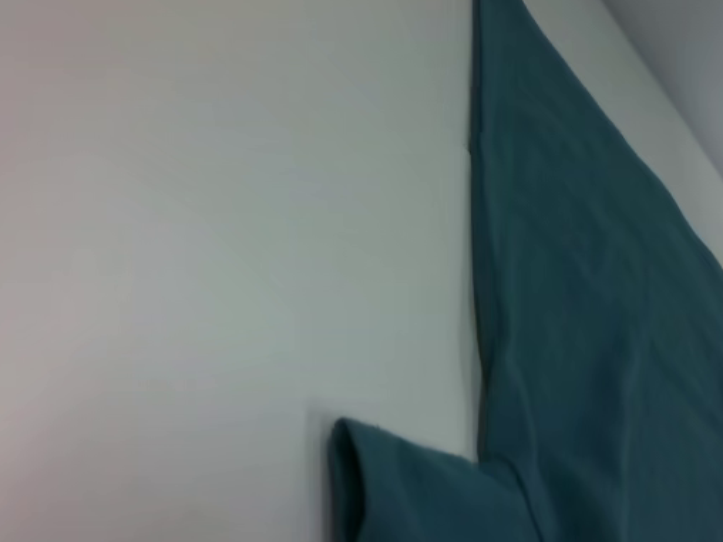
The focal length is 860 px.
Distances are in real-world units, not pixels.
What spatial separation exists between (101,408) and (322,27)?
217mm

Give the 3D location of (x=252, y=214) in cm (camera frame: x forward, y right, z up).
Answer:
(25.2, -3.2, 1.7)

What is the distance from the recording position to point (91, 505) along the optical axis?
0.17 m

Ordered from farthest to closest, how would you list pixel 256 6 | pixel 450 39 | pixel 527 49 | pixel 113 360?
pixel 527 49, pixel 450 39, pixel 256 6, pixel 113 360

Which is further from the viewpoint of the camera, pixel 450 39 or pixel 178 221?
pixel 450 39

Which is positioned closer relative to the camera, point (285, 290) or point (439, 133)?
point (285, 290)

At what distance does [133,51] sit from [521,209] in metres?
0.23

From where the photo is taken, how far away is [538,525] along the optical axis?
284 millimetres

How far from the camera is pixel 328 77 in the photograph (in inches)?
13.14

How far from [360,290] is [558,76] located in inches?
14.41

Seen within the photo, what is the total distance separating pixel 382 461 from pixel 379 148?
0.465ft

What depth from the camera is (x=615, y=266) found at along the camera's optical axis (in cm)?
49.5

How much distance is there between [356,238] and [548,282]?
141 mm

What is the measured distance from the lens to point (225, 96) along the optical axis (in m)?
0.27

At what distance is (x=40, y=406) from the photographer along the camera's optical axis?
166 mm

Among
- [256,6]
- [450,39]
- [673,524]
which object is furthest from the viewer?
[450,39]

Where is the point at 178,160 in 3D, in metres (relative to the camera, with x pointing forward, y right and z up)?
(0.237, -0.050, 0.030)

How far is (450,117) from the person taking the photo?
0.42 metres

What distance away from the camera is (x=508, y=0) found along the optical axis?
0.57 metres

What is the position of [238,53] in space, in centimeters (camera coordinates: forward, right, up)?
(28.9, -4.0, 7.2)

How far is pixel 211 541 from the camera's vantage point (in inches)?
7.19

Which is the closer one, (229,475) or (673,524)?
(229,475)

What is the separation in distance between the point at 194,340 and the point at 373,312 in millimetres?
83
